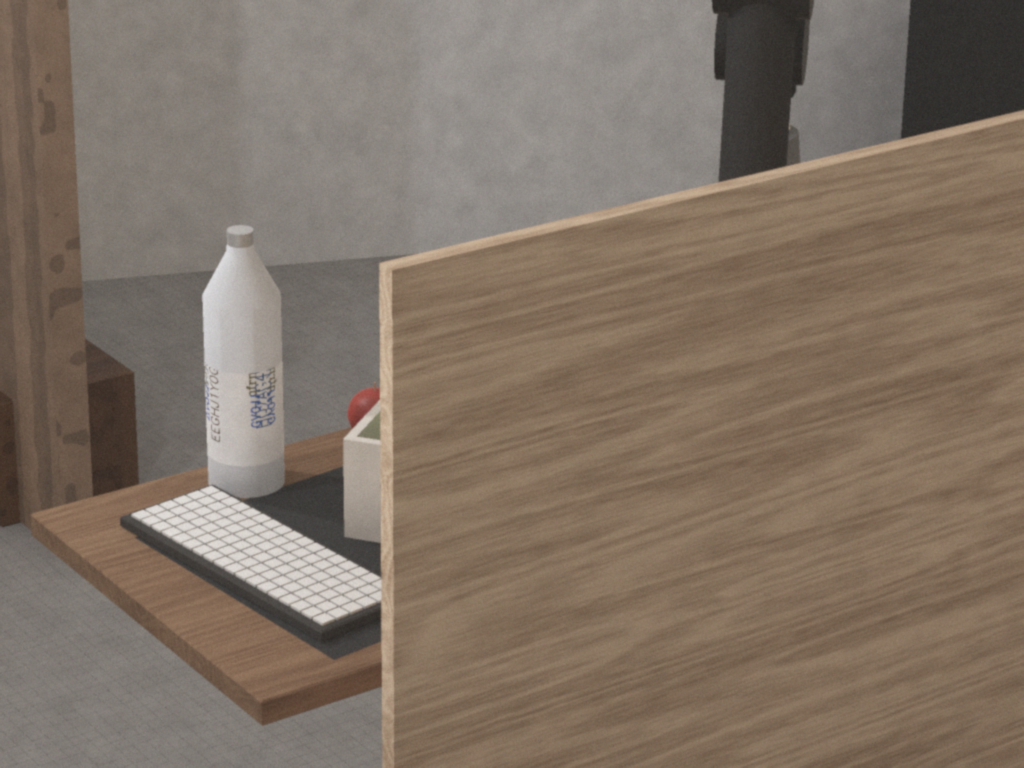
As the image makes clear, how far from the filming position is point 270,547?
10.449 ft

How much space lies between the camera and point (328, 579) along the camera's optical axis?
3117mm

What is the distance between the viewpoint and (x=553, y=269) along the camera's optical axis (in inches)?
102.28

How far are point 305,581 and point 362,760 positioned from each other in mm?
1376

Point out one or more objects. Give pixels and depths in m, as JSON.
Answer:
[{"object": "bottle", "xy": [243, 372], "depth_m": 3.273}]

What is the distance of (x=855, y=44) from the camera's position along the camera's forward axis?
6.47 meters

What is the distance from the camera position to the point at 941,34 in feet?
20.14

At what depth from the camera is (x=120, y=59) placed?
6058 mm

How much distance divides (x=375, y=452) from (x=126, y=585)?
0.31 meters

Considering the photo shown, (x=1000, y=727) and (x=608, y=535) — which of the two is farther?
(x=1000, y=727)

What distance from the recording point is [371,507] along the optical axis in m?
3.22

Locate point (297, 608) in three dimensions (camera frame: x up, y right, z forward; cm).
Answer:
(-23.6, -22.5, 305.6)

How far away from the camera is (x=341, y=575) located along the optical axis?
10.257ft

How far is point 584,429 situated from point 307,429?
2898mm

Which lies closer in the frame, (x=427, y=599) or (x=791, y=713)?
(x=427, y=599)

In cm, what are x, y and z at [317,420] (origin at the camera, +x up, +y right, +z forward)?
(-7.0, -37.3, 558.5)

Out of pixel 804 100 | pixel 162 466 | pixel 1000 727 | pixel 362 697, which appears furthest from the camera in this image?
pixel 804 100

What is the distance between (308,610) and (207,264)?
330.2cm
